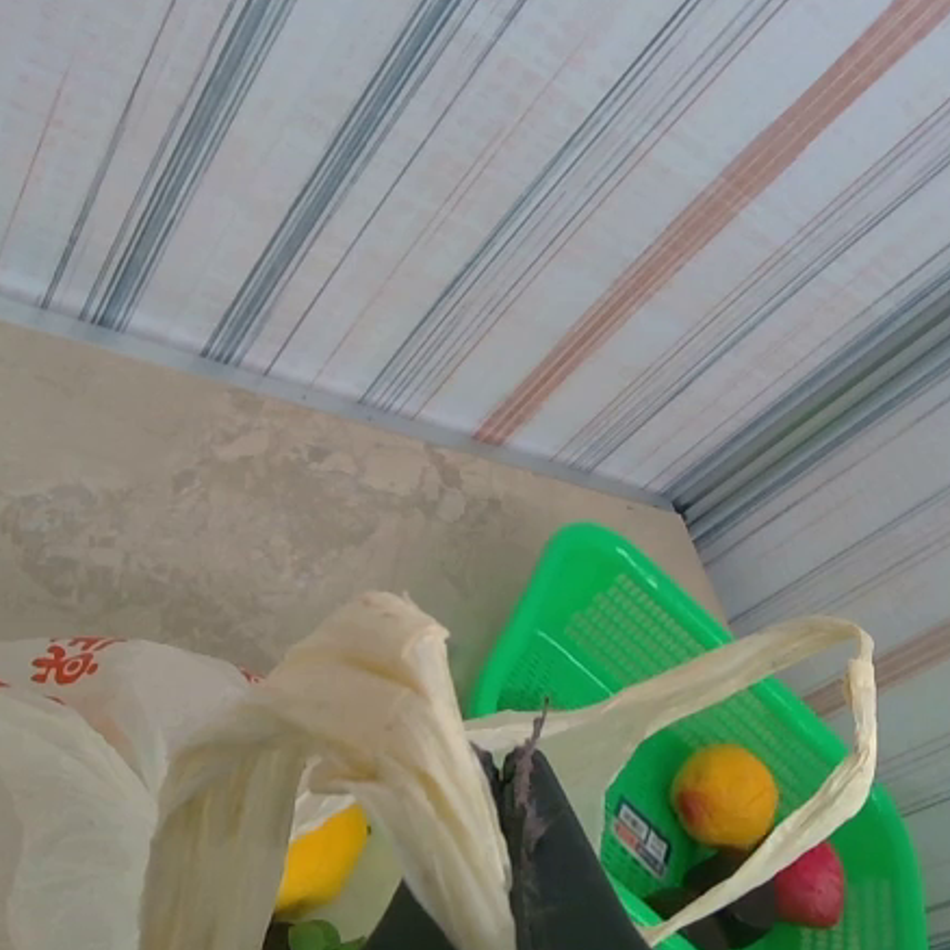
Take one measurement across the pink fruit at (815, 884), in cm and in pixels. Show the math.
True size ≈ 4.7 cm
Edge pixels: (775, 884), (842, 884)
Size in the image = 842 - 775 = 67 px
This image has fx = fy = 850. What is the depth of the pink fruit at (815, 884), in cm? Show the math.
Depth = focal length · true size / size in the image = 850 · 4.7 / 67 = 59.6 cm
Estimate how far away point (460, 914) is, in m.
0.066
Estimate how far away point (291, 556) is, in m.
0.551
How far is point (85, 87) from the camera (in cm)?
46.1
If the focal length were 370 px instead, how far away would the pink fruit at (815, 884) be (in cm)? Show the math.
Depth = focal length · true size / size in the image = 370 · 4.7 / 67 = 26.0 cm
